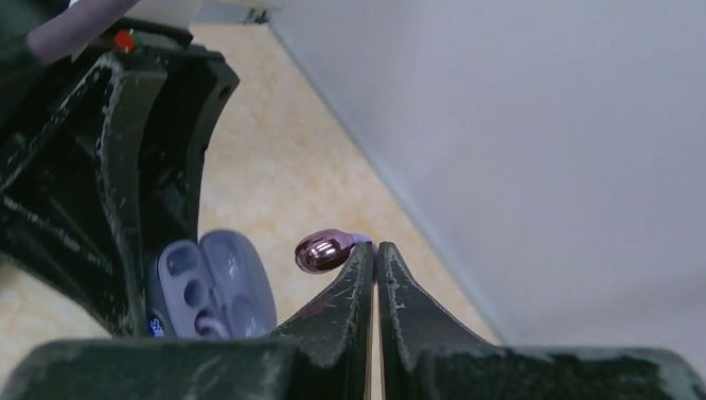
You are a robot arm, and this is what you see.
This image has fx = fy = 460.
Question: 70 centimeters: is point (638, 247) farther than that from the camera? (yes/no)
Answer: no

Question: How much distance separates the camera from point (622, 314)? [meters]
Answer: ~0.529 meters

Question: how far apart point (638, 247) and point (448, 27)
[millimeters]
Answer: ~361 millimeters

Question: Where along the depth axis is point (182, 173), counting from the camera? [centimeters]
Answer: ~22.0 centimeters

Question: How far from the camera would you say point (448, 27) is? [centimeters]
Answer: ~59.6 centimeters

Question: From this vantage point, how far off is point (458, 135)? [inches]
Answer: ~24.7 inches

